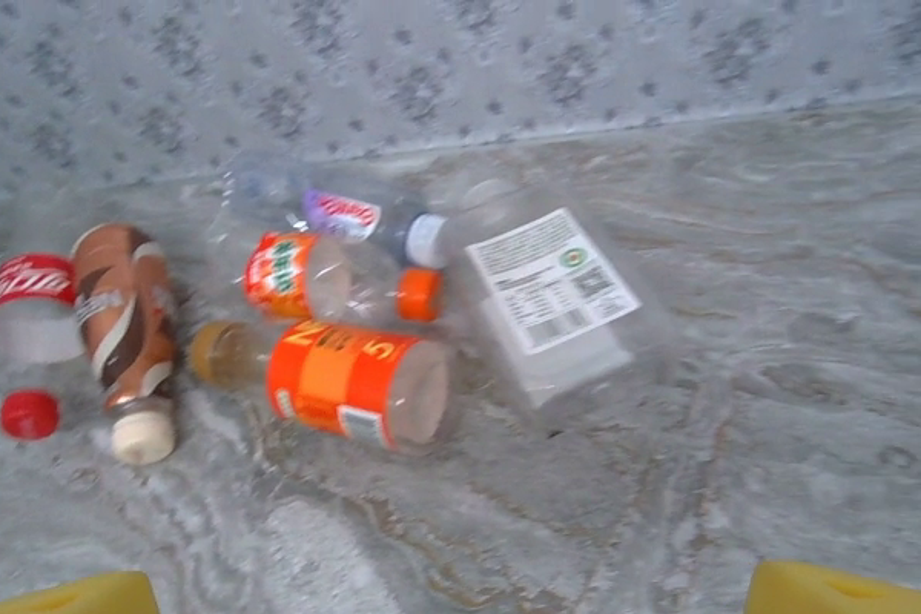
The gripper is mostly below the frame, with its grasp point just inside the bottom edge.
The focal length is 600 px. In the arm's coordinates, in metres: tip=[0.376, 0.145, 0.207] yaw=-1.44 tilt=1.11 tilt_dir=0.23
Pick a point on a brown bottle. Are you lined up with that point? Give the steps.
Brown bottle: pixel (125, 303)
Going straight down, the gripper lands: below the image
Error right in the image ≈ -0.228 m
Error up in the image ≈ 0.231 m
Image right, in the arm's axes = (cos(yaw), sin(yaw)) = (cos(-1.44), sin(-1.44)) = (0.130, -0.991)
Image up, in the arm's axes = (-sin(yaw), cos(yaw)) = (0.991, 0.130)
Move = error right × image right + error up × image up = -0.228 × (0.130, -0.991) + 0.231 × (0.991, 0.130) = (0.199, 0.256) m
Goal = tip + move = (0.376, 0.145) + (0.199, 0.256) = (0.575, 0.401) m
Length of the move = √(0.199² + 0.256²) = 0.324 m
Lined up (within 0.02 m)? 0.324 ≥ 0.02, so no
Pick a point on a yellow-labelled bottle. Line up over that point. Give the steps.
Yellow-labelled bottle: pixel (373, 387)
Going straight down, the gripper lands: below the image
Error right in the image ≈ -0.062 m
Error up in the image ≈ 0.137 m
Image right, in the arm's axes = (cos(yaw), sin(yaw)) = (cos(-1.44), sin(-1.44)) = (0.130, -0.991)
Image up, in the arm's axes = (-sin(yaw), cos(yaw)) = (0.991, 0.130)
Move = error right × image right + error up × image up = -0.062 × (0.130, -0.991) + 0.137 × (0.991, 0.130) = (0.128, 0.079) m
Goal = tip + move = (0.376, 0.145) + (0.128, 0.079) = (0.504, 0.224) m
Length of the move = √(0.128² + 0.079²) = 0.150 m
Lined up before moving (within 0.02 m)? 0.150 ≥ 0.02, so no
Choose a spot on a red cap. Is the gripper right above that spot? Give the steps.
Red cap: pixel (29, 413)
Going straight down, the gripper lands: below the image
Error right in the image ≈ -0.280 m
Error up in the image ≈ 0.168 m
Image right, in the arm's axes = (cos(yaw), sin(yaw)) = (cos(-1.44), sin(-1.44)) = (0.130, -0.991)
Image up, in the arm's axes = (-sin(yaw), cos(yaw)) = (0.991, 0.130)
Move = error right × image right + error up × image up = -0.280 × (0.130, -0.991) + 0.168 × (0.991, 0.130) = (0.130, 0.299) m
Goal = tip + move = (0.376, 0.145) + (0.130, 0.299) = (0.506, 0.444) m
Length of the move = √(0.130² + 0.299²) = 0.326 m
Lined up (within 0.02 m)? 0.326 ≥ 0.02, so no
